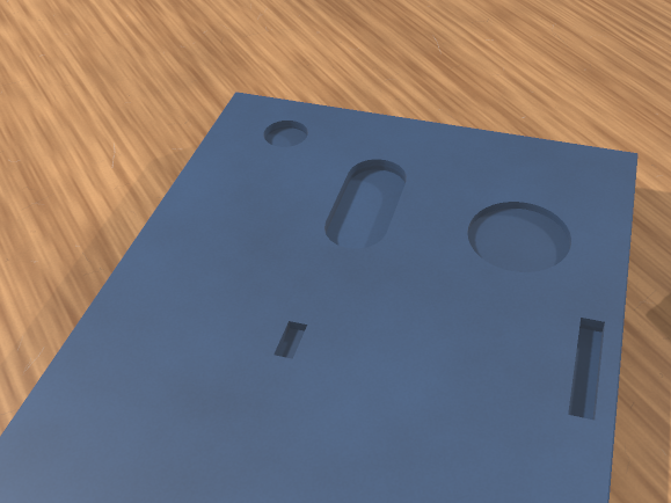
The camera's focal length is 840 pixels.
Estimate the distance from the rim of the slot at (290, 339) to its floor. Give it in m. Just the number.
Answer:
0.003
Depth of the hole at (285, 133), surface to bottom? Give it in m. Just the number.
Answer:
0.004
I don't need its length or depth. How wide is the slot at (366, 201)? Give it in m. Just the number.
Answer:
0.021
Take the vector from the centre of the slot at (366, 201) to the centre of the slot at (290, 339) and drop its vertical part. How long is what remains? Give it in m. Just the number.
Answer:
0.066
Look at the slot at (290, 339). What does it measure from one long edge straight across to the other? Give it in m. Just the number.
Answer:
0.006
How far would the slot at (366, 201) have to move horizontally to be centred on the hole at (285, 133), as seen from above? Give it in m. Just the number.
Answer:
0.051
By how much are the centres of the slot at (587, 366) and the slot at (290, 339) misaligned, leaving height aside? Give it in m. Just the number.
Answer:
0.087
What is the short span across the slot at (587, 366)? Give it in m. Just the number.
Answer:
0.007
